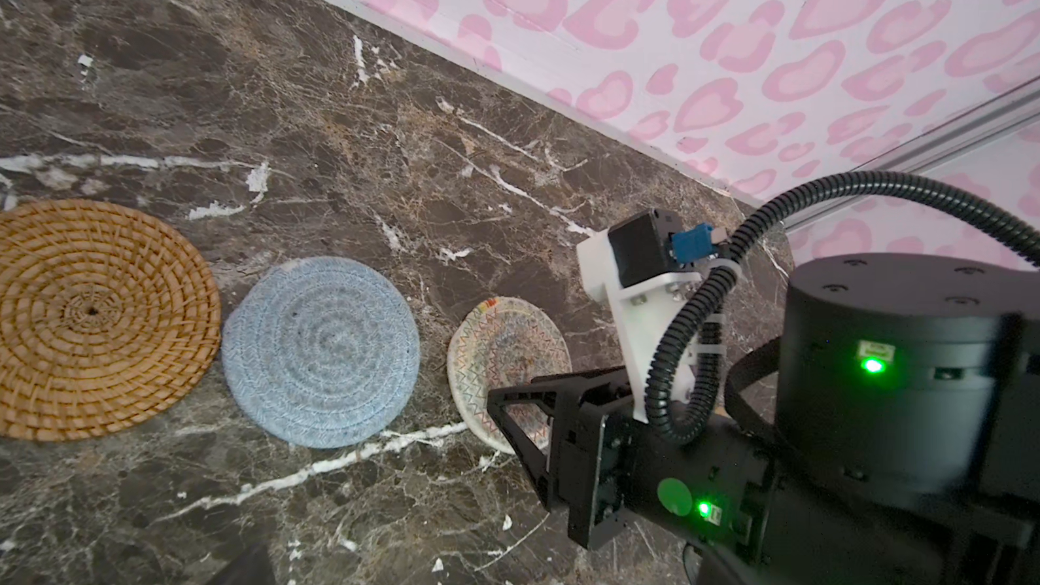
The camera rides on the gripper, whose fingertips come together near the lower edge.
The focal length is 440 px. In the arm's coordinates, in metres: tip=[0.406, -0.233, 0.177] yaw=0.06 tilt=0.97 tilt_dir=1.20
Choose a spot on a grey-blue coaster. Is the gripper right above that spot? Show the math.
Grey-blue coaster: pixel (321, 337)
Spot straight below the gripper: (307, 539)
Gap right in the image ≈ -0.007 m (measured parallel to the ground, though from here the point appears right of the landing spot)
Gap up in the image ≈ 0.099 m
Image right, in the arm's axes = (cos(yaw), sin(yaw)) = (cos(0.06), sin(0.06)) = (0.998, 0.060)
Image up, in the arm's axes = (-sin(yaw), cos(yaw)) = (-0.060, 0.998)
Move = gap right × image right + gap up × image up = -0.007 × (0.998, 0.060) + 0.099 × (-0.060, 0.998) = (-0.013, 0.098) m
Goal = tip + move = (0.406, -0.233) + (-0.013, 0.098) = (0.393, -0.135) m
Length of the move = √((-0.013)² + 0.098²) = 0.099 m
Lined up (within 0.02 m)? 0.099 ≥ 0.02, so no
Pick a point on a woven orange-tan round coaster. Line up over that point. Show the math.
Woven orange-tan round coaster: pixel (63, 326)
Spot straight below the gripper: (307, 539)
Gap right in the image ≈ -0.116 m
Gap up in the image ≈ 0.084 m
Image right, in the arm's axes = (cos(yaw), sin(yaw)) = (cos(0.06), sin(0.06)) = (0.998, 0.060)
Image up, in the arm's axes = (-sin(yaw), cos(yaw)) = (-0.060, 0.998)
Move = gap right × image right + gap up × image up = -0.116 × (0.998, 0.060) + 0.084 × (-0.060, 0.998) = (-0.121, 0.077) m
Goal = tip + move = (0.406, -0.233) + (-0.121, 0.077) = (0.285, -0.156) m
Length of the move = √((-0.121)² + 0.077²) = 0.143 m
Lined up already (within 0.02 m)? 0.143 ≥ 0.02, so no
